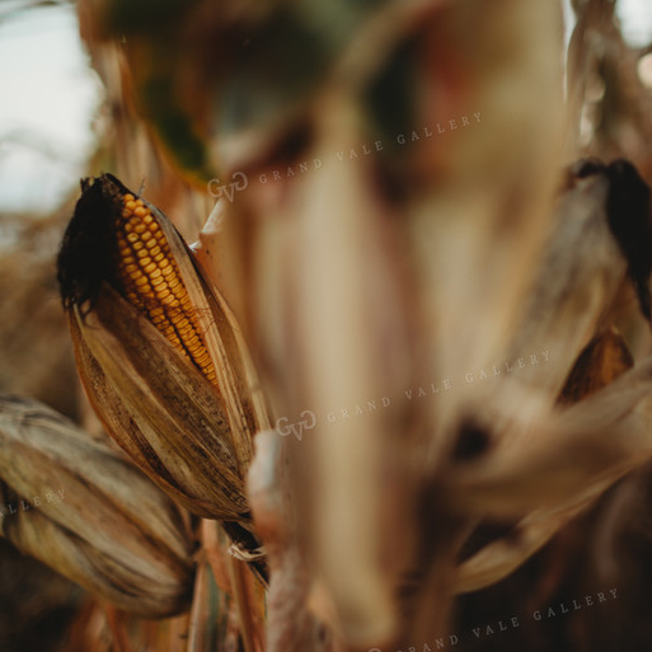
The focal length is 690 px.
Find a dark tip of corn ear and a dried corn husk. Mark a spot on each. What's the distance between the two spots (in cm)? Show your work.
Dark tip of corn ear: pixel (627, 220), depth ≈ 43.8 cm
Dried corn husk: pixel (153, 359), depth ≈ 38.1 cm
Offset in the image plane ≈ 29.5 cm
Depth offset = 43.8 − 38.1 = 5.7 cm
Distance = √(offset in the image plane² + depth offset²) = √(29.5² + 5.7²) = 30.0 cm
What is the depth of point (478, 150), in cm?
22.1
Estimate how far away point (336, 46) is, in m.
0.218
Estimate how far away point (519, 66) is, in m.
0.218
